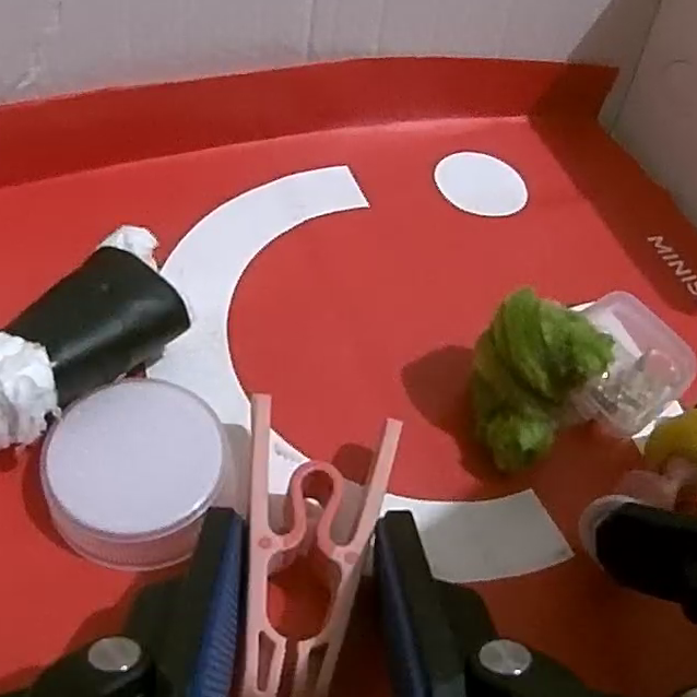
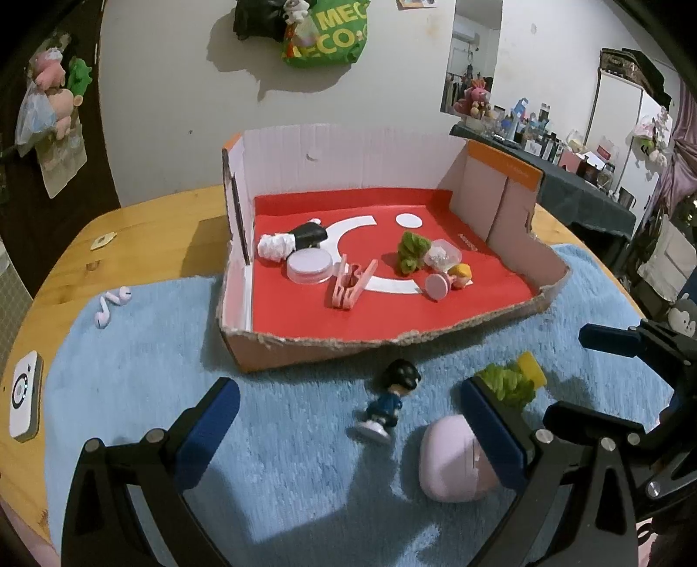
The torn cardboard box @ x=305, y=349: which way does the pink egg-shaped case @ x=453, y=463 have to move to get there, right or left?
left
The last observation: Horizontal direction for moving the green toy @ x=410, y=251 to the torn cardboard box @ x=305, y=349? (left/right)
left
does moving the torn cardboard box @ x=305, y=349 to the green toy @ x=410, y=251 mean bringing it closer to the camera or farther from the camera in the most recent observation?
farther
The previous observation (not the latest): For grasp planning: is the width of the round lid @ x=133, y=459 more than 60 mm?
No
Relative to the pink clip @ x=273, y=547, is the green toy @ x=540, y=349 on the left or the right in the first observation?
right
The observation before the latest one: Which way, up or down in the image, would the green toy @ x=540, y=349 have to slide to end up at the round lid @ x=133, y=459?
down
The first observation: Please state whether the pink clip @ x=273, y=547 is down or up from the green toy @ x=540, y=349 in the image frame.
down
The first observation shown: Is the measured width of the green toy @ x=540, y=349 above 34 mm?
No
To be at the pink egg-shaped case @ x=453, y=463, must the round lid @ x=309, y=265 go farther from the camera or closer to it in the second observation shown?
closer
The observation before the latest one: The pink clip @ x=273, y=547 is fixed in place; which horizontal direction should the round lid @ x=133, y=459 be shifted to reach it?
right
